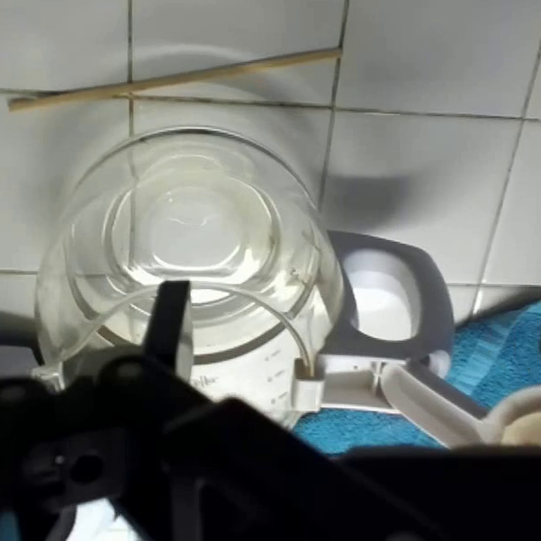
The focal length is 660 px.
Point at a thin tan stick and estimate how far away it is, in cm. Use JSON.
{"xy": [211, 74], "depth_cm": 35.5}
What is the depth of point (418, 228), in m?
0.409
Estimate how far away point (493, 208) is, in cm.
40.6
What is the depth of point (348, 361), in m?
0.281
